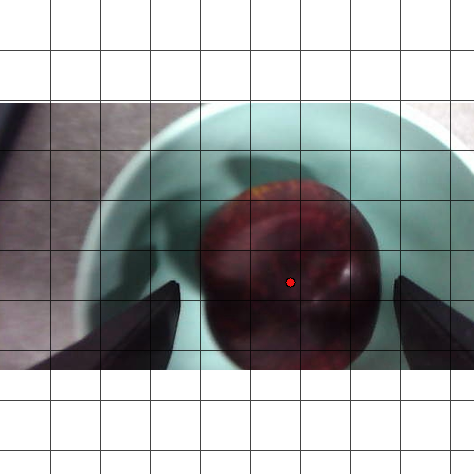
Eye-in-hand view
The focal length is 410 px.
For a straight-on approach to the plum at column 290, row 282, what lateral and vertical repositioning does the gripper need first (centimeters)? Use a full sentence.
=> Centering the claw on the plum at column 290, row 282 means moving it 0.1 cm left and 1.2 cm up.
